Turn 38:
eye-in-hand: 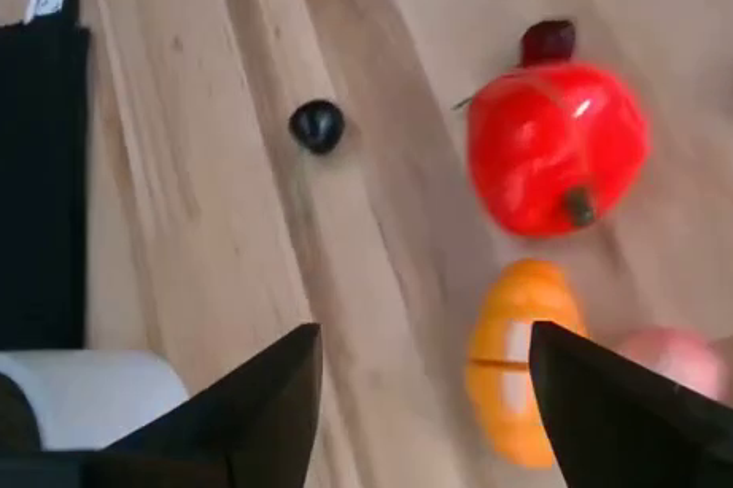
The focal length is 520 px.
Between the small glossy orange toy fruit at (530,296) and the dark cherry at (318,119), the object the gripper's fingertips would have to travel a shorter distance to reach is the small glossy orange toy fruit.
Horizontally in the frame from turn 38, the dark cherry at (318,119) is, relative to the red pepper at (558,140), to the left.
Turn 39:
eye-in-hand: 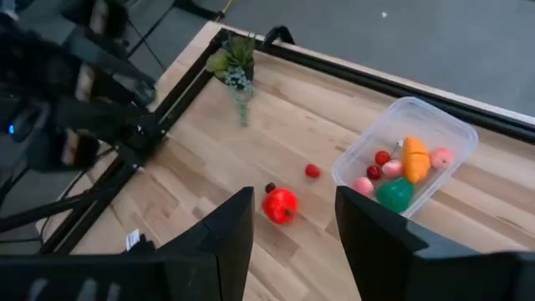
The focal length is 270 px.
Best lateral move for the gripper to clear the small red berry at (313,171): left.
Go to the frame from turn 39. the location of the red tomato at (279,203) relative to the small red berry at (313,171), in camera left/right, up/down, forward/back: 60 millimeters left, 49 millimeters down and 36 millimeters back
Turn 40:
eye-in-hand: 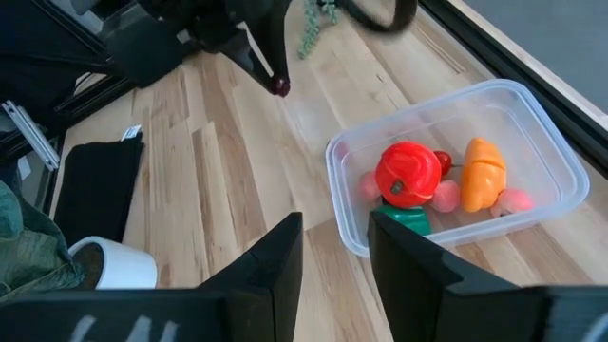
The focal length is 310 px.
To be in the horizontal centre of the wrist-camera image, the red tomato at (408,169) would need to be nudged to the left.
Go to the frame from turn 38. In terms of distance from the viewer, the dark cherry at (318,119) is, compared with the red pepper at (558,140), farther.
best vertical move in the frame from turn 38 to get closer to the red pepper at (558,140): up
